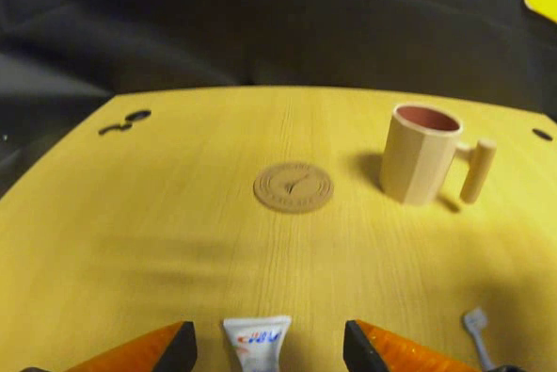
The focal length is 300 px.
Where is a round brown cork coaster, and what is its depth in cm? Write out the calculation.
Location: (294, 186)
Opposite edges: (252, 187), (333, 187)
Size in the image = 333 − 252 = 81 px
Real size ≈ 9.7 cm
Depth = focal length × real size ÷ size in the image = 300 × 9.7 ÷ 81 = 35.9 cm
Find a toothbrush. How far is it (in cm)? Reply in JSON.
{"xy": [474, 327], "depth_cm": 19.5}
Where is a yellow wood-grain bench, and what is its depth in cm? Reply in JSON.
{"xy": [139, 244], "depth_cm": 29.2}
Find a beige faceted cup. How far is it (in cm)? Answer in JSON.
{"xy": [418, 154], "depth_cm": 28.6}
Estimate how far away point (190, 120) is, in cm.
52.1
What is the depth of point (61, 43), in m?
0.465
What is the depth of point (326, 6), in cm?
43.6
